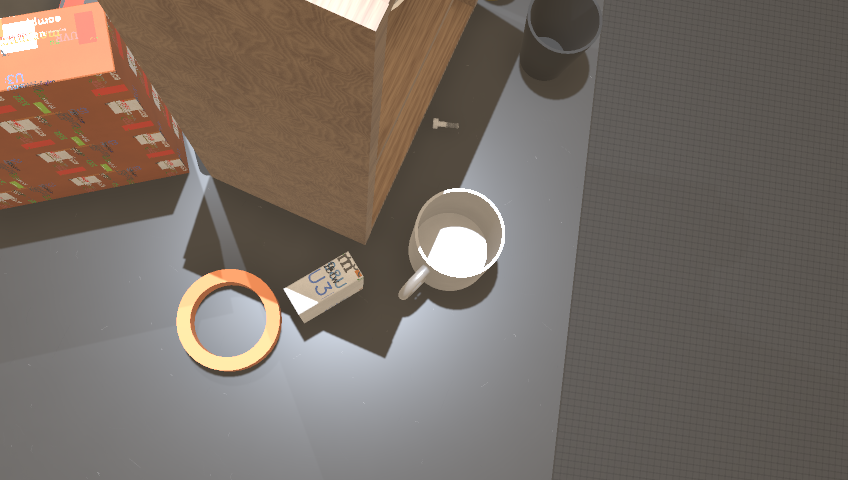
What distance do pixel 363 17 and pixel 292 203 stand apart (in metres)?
0.48

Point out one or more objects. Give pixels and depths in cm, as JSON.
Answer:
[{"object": "mug", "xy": [454, 241], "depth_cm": 89.8}]

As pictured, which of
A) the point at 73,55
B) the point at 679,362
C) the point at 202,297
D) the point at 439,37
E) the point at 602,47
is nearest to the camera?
the point at 73,55

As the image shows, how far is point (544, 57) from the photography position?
0.87m

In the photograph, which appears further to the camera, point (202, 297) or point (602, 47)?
point (602, 47)

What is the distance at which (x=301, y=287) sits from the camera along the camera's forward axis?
0.79 metres

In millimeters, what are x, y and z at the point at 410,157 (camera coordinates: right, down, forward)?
(-15, -90, 916)

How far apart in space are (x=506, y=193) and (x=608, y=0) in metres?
1.13

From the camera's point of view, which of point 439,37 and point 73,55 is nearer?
point 73,55

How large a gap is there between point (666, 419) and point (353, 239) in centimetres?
106.6

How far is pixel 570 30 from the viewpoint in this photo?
91.8 centimetres

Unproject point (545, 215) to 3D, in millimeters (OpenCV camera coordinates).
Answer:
(133, -27, 916)

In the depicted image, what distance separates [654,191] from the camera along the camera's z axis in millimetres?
1803

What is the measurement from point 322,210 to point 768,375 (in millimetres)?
1279

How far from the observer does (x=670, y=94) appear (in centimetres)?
184.9

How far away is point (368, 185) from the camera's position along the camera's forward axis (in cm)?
65.0

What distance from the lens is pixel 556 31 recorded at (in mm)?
936

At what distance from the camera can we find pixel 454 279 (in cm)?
80.9
